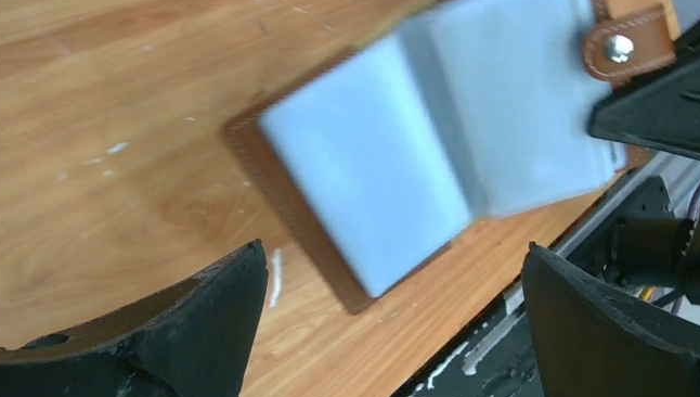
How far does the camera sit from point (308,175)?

17 cm

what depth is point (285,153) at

16 cm

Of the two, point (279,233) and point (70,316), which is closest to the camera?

point (70,316)

